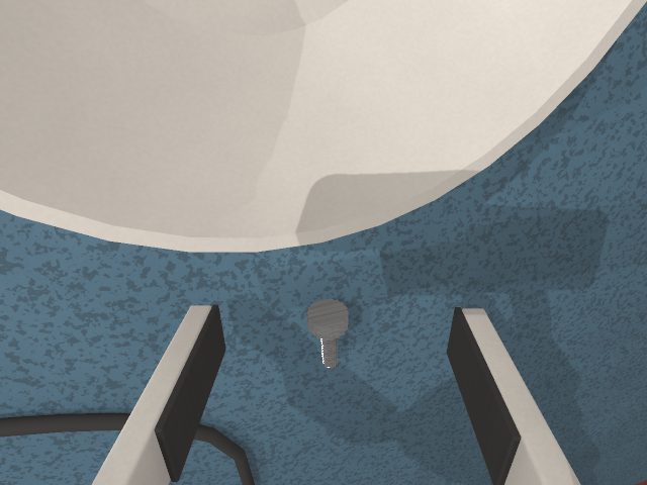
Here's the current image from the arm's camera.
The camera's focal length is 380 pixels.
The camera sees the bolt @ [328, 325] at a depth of 126 millimeters.
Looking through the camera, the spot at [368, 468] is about 223 millimeters away.
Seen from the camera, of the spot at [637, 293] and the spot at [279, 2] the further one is the spot at [637, 293].
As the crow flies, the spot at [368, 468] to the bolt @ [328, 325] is 145 millimeters.
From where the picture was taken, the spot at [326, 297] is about 137 millimeters away.
